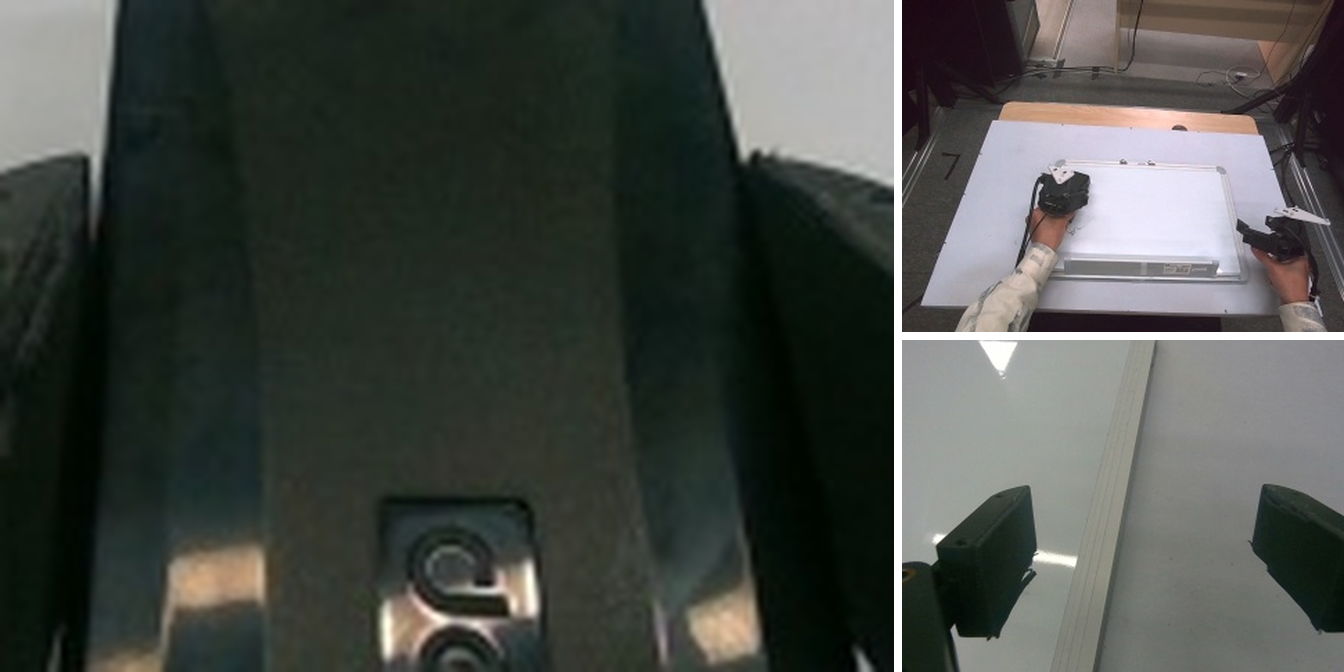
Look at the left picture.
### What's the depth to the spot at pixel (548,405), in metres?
0.085

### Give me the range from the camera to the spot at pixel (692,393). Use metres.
0.088

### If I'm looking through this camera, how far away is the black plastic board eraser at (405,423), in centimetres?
8.3

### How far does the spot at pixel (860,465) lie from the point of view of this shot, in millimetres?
86

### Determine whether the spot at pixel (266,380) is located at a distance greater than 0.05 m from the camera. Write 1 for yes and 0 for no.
1

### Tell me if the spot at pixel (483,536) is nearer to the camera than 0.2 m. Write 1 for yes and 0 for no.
1

